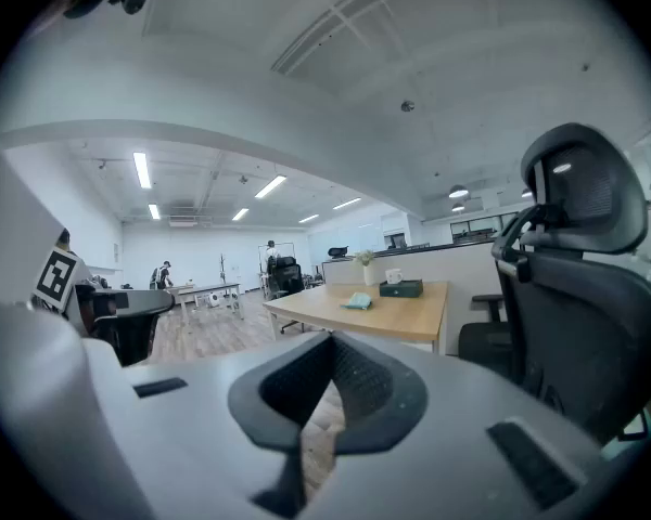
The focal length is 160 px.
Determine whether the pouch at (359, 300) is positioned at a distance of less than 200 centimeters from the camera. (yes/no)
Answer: Yes
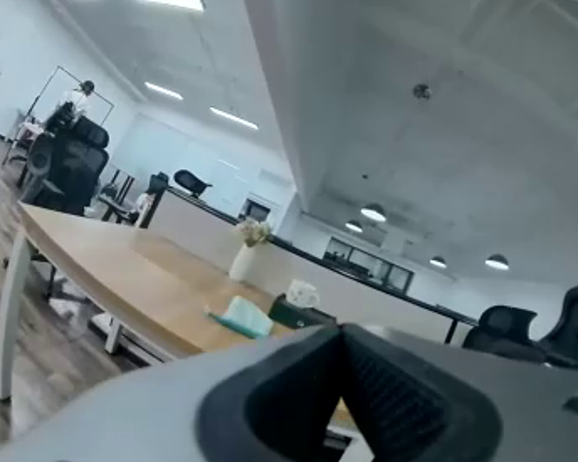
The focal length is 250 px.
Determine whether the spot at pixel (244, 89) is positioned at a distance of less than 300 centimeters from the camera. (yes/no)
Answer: No
